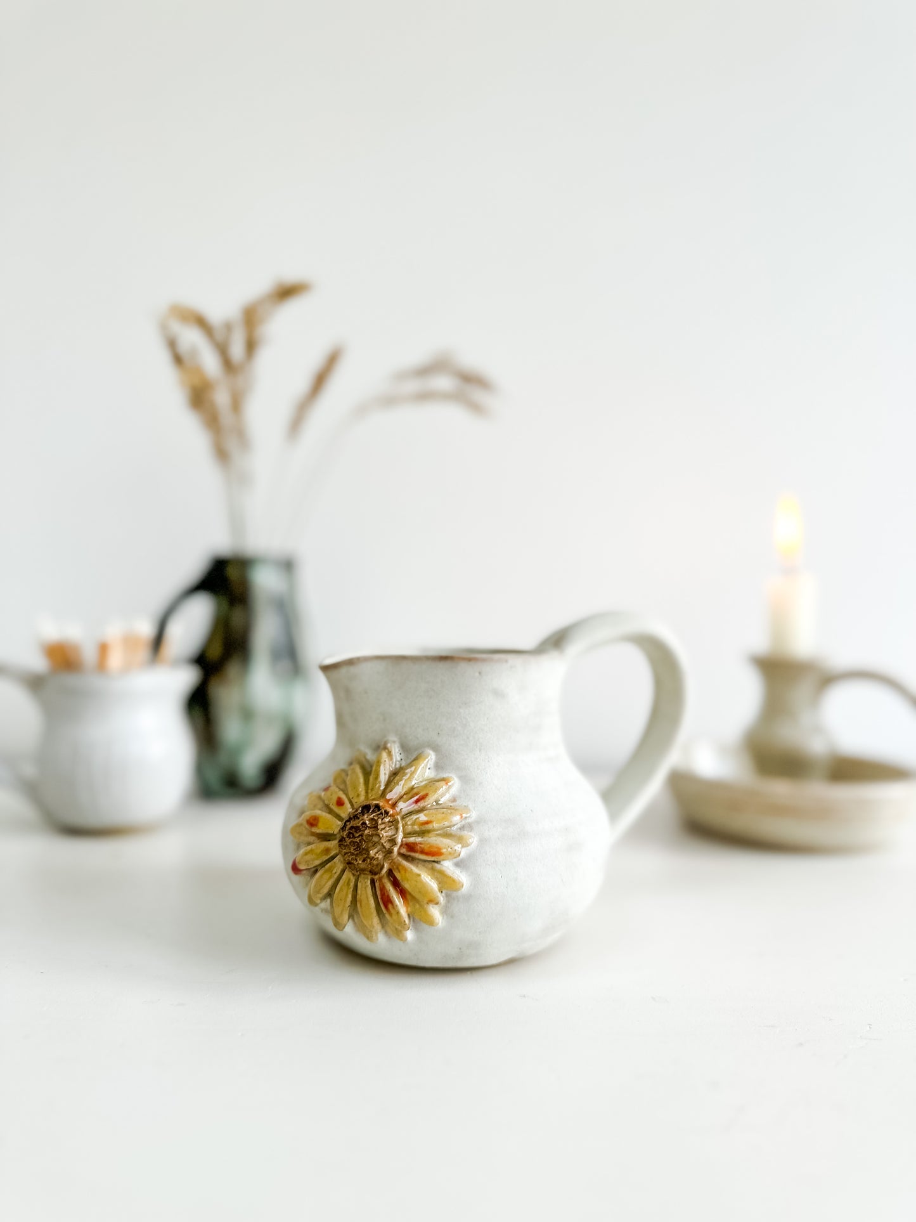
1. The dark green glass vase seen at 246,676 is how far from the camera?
I'd estimate 52.6 centimetres.
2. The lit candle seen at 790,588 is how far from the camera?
I'd estimate 51.1 centimetres.
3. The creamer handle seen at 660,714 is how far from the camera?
I'd estimate 40.2 centimetres.
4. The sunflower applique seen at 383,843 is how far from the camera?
I'd estimate 33.6 centimetres.
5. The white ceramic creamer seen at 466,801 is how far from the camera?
I'd estimate 34.3 centimetres.
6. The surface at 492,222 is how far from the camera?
I'd estimate 60.5 centimetres.
